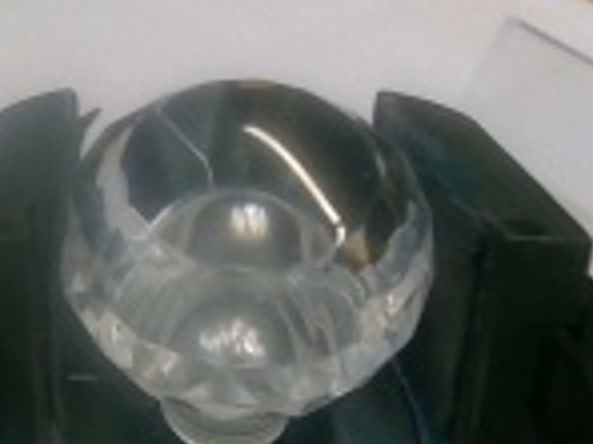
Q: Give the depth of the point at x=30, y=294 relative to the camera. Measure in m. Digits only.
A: 0.075
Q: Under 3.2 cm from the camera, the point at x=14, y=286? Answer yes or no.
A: no
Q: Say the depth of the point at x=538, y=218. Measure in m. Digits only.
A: 0.083
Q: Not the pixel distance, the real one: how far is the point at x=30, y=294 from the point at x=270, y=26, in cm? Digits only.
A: 39.3
